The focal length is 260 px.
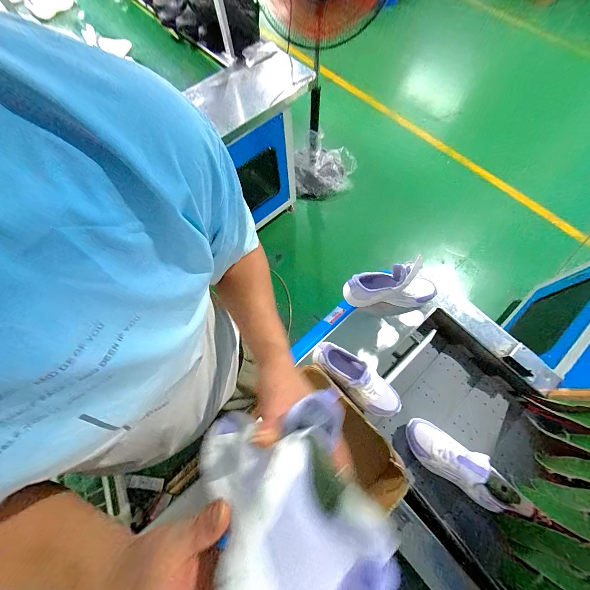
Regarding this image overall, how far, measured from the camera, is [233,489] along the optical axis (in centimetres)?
26.6

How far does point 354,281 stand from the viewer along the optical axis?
702mm

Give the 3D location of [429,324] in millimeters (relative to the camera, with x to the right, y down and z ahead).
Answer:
(408, 89, 794)

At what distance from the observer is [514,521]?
57.6cm

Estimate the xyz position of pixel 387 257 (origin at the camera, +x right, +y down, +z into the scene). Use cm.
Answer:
(71.1, -28.5, 202.0)

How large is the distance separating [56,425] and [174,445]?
8.18 inches

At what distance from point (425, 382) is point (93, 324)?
2.690 ft

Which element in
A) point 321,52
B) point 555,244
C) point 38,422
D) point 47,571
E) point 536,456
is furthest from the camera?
point 555,244

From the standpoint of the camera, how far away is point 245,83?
1191 mm

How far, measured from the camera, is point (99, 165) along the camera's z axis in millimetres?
149

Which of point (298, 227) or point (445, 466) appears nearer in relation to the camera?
point (445, 466)

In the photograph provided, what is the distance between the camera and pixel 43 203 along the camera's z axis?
0.436 ft

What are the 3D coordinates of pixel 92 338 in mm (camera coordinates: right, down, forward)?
(-138, 30, 179)

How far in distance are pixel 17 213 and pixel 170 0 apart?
183.2 cm

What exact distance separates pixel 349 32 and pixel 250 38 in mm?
446

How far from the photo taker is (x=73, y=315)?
0.540 ft

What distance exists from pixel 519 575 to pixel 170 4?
2.354 m

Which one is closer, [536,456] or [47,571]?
[47,571]

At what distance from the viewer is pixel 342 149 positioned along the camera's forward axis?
1790mm

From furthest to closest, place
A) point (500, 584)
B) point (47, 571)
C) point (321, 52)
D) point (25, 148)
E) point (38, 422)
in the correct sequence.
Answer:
point (321, 52)
point (500, 584)
point (47, 571)
point (38, 422)
point (25, 148)

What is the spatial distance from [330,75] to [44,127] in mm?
2587

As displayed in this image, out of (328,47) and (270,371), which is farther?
(328,47)

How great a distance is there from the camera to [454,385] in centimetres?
75.5
